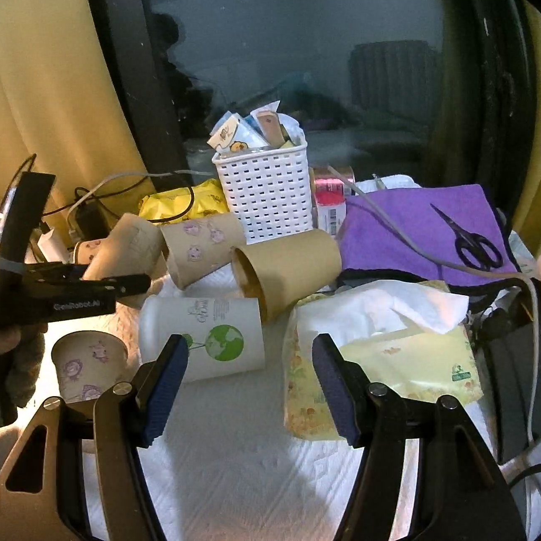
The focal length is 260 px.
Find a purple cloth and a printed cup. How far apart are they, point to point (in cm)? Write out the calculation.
Purple cloth: at (421, 227), depth ≈ 21.9 cm
Printed cup: at (199, 248), depth ≈ 24.2 cm
Gap in the image plane ≈ 22.4 cm
Depth gap = 24.2 - 21.9 = 2.3 cm
Distance = sqrt(gap in the image plane^2 + depth gap^2) = sqrt(22.4^2 + 2.3^2) = 22.5 cm
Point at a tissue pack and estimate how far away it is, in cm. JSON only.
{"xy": [379, 344], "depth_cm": 12.2}
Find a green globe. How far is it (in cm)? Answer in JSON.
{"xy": [224, 343], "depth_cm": 16.3}
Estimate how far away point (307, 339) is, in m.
0.135
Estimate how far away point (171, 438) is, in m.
0.153
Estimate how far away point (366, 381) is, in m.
0.079
